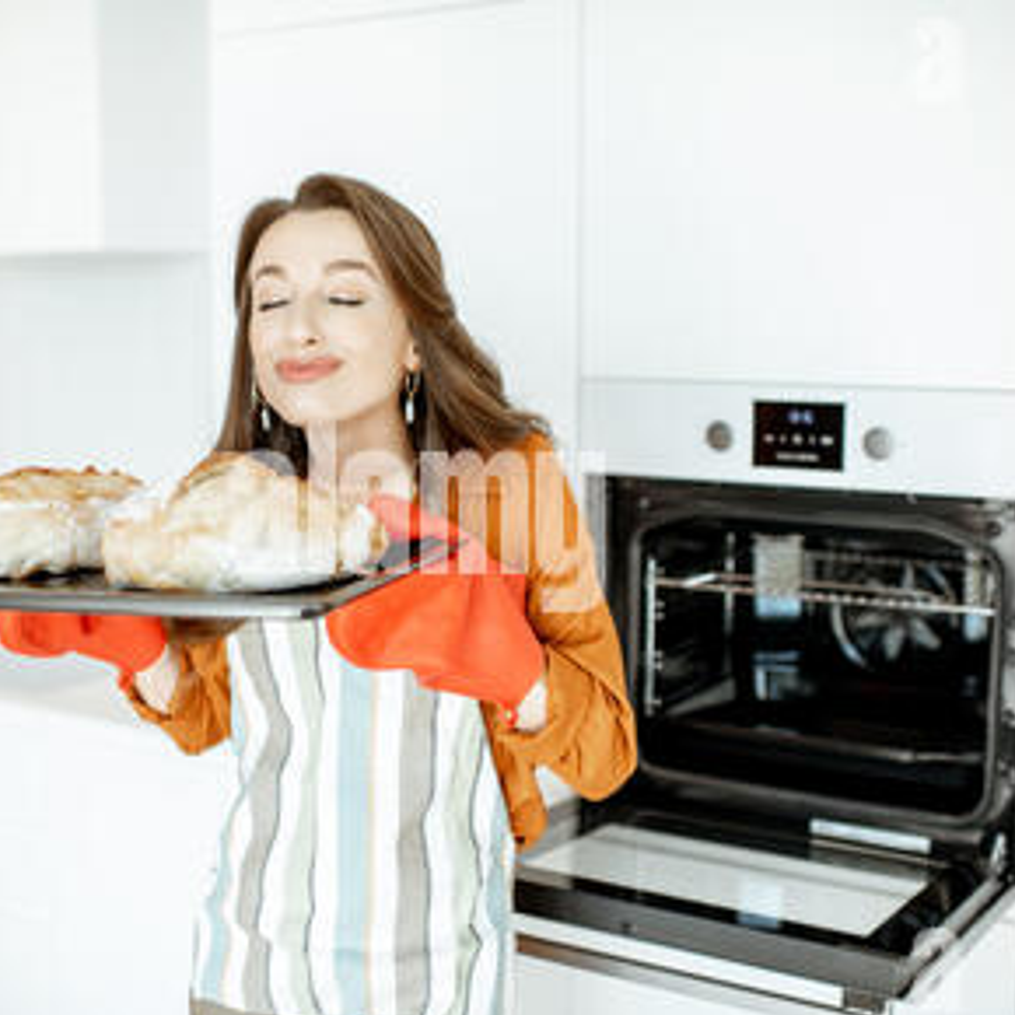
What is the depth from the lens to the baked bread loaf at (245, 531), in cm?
100.2
